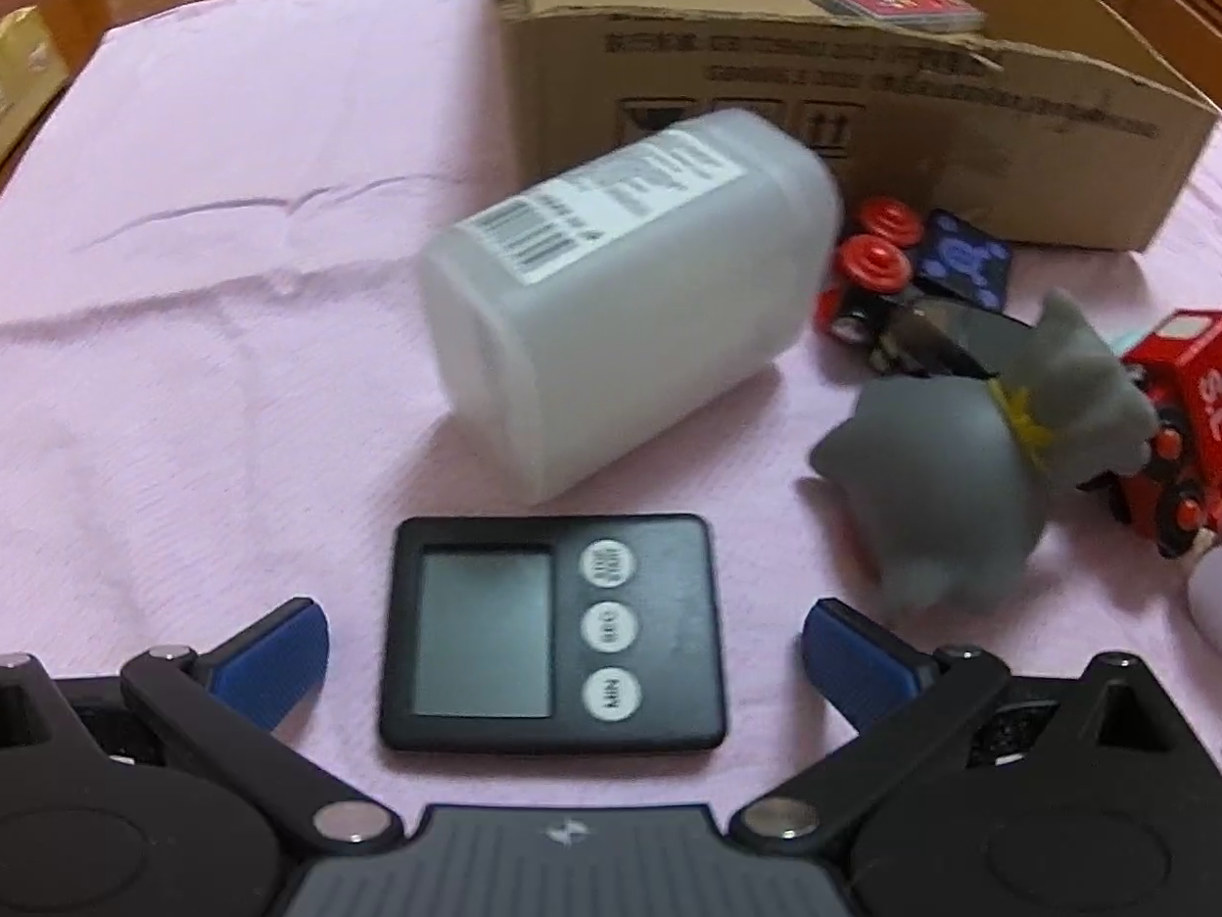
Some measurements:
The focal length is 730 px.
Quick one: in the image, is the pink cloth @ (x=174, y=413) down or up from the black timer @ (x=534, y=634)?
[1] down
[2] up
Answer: [2]
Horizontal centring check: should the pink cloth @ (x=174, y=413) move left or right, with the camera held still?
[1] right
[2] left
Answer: [1]
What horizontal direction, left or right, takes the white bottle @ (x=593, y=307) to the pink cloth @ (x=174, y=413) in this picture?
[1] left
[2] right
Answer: [1]
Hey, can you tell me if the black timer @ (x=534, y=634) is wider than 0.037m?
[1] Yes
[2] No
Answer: [1]
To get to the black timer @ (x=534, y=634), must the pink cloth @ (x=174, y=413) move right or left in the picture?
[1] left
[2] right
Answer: [2]
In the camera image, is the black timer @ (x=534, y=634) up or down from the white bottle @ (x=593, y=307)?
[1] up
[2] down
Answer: [2]
